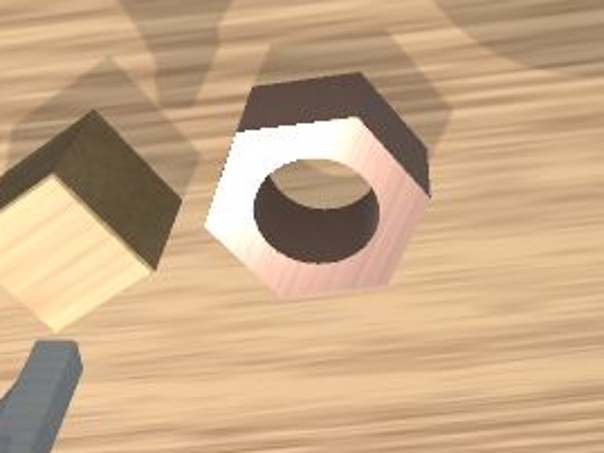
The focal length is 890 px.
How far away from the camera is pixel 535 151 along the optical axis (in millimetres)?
184

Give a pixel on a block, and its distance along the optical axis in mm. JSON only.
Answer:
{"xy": [72, 223], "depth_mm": 171}

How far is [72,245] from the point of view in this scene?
0.570 feet

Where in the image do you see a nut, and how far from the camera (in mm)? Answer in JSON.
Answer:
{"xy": [310, 234], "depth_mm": 188}

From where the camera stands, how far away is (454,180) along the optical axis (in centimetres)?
18.9

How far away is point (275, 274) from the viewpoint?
18.2cm

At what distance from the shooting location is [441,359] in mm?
218

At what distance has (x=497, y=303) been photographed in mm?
207

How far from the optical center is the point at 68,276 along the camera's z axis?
0.18 meters

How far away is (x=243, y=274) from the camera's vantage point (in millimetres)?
208
